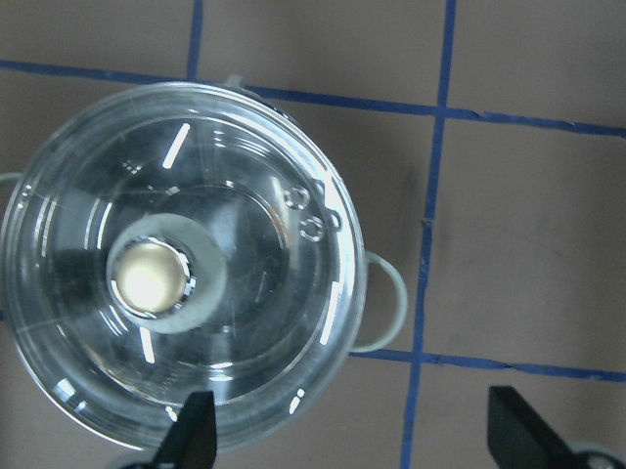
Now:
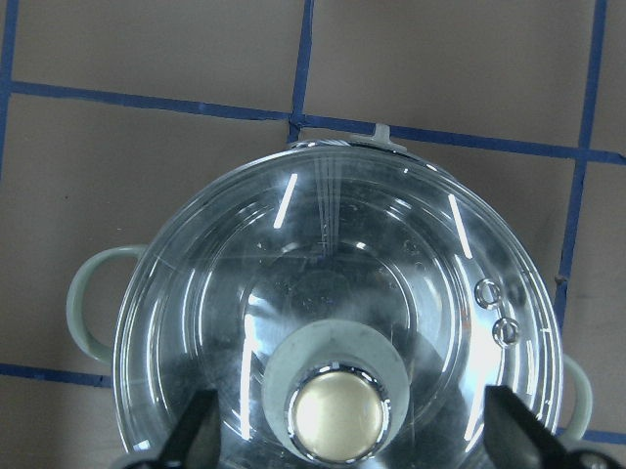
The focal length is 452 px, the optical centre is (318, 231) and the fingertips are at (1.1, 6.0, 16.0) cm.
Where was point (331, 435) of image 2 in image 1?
[142, 289]
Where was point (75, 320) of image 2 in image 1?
out of view
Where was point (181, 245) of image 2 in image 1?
[60, 168]
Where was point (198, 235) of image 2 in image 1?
[75, 161]
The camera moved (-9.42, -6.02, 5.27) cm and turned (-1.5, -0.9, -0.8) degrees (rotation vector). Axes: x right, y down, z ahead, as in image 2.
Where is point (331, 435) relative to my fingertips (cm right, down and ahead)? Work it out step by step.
In image 1: (142, 289)
Lens distortion: small
With the camera's turn undone = (142, 289) rotated by (1.5, 0.9, 0.8) degrees = (150, 274)
Disparity in x = 150 - 331 = -181 px
Pixels from centre = 150 - 318 = -168 px
Depth = (focal length * move right - pixels from centre * move ahead) / disparity = (452 * (-9.42) - (-168) * 5.27) / (-181) = (-4257.84 - (-885.36)) / (-181) = -3372.48 / (-181) = 18.6 cm
Right of the camera = (x - centre x) * depth / focal length = (331 - 318) * 18.6 / 452 = 0.5 cm
Down from the camera = (y - centre y) * depth / focal length = (435 - 231) * 18.6 / 452 = 8.4 cm
From the fingertips = (right, down, depth) - fingertips = (0.5, 8.4, 18.6) - (1.1, 6.0, 16.0) = (-0.6, 2.4, 2.6) cm
Between the fingers? no
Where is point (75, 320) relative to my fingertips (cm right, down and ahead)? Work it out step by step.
In image 1: out of view, so can't triangulate
Estimated depth ~ 25.8 cm
Right of the camera = (x - centre x) * depth / focal length = (75 - 318) * 25.8 / 452 = -13.9 cm
Down from the camera = (y - centre y) * depth / focal length = (320 - 231) * 25.8 / 452 = 5.1 cm
From the fingertips = (right, down, depth) - fingertips = (-13.9, 5.1, 25.8) - (1.1, 6.0, 16.0) = (-15.0, -0.9, 9.8) cm
Between the fingers? no
